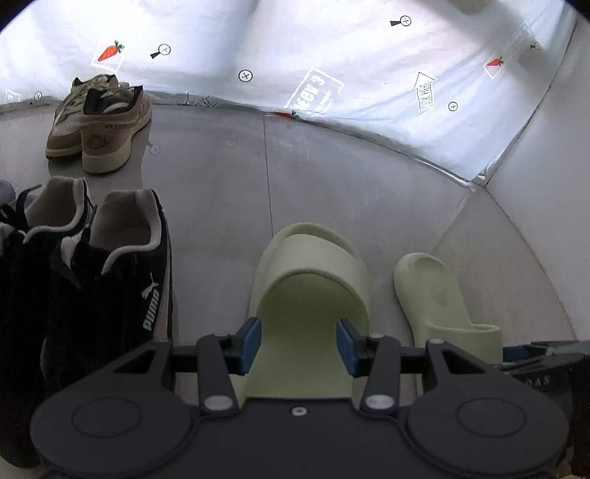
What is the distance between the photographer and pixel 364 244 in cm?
37.3

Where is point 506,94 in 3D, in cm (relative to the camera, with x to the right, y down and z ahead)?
(60.6, -46.9, 52.0)

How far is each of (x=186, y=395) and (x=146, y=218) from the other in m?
0.14

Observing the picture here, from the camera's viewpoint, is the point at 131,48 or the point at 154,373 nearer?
the point at 154,373

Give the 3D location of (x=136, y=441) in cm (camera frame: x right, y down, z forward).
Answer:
(-3.6, 4.1, 4.2)

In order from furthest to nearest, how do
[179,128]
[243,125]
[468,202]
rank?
[468,202] > [243,125] > [179,128]

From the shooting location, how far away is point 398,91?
0.53 m

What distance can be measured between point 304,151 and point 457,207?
1.320 feet

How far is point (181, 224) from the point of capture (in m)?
0.29

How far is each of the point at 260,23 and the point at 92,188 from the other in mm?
437

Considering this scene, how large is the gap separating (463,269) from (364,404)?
46.1cm

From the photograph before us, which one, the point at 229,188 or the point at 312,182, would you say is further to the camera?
the point at 312,182

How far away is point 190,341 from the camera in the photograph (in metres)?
0.21

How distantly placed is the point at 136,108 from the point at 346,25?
0.44 meters

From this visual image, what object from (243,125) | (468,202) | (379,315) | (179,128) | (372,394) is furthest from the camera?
(468,202)

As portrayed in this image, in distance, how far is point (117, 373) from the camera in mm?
67

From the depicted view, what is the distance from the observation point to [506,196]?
0.73 meters

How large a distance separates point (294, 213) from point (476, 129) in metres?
0.67

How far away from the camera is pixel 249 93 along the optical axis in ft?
1.70

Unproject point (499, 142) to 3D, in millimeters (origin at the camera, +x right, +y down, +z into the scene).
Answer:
(642, -364, 651)

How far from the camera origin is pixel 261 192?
37.5cm

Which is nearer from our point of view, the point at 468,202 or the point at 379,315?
the point at 379,315

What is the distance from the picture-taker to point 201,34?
0.39 metres
